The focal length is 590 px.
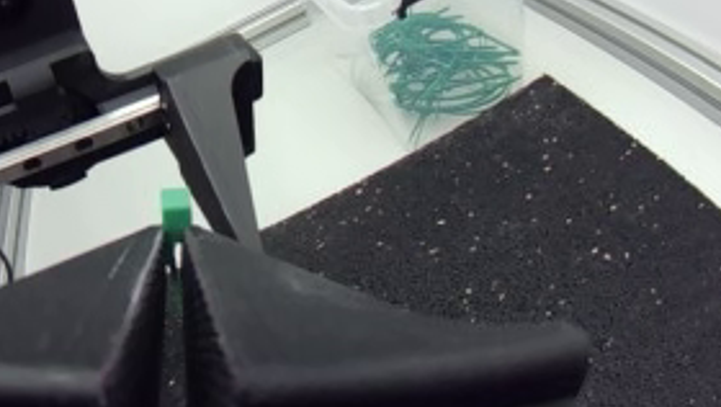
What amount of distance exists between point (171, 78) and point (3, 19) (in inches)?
2.36

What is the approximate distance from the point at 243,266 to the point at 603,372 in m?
0.343

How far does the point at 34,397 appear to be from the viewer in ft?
0.117

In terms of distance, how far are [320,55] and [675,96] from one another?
1.466 feet

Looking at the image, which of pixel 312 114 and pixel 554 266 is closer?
pixel 554 266

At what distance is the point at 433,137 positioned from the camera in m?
0.560

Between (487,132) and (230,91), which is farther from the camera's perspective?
(487,132)

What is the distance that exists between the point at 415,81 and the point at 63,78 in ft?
1.284

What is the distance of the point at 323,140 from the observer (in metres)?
0.620

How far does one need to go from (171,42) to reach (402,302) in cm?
54.7

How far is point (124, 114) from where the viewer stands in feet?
0.618

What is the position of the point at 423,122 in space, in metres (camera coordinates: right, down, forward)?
(0.061, -0.074, 0.554)

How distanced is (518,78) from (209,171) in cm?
45.2

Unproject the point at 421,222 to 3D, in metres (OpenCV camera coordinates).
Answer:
(0.050, 0.017, 0.485)

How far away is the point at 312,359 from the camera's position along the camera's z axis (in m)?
0.049

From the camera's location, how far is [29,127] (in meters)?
0.174

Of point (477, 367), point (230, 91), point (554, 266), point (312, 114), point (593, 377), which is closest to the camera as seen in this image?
point (477, 367)

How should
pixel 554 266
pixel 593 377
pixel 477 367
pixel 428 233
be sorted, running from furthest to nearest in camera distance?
pixel 428 233 → pixel 554 266 → pixel 593 377 → pixel 477 367

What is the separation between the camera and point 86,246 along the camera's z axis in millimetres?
591

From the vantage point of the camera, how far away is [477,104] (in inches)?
21.95

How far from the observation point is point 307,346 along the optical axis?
5.2 centimetres

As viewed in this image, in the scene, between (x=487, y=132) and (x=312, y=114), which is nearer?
(x=487, y=132)

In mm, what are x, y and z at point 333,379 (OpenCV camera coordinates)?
(-1, 14, 44)
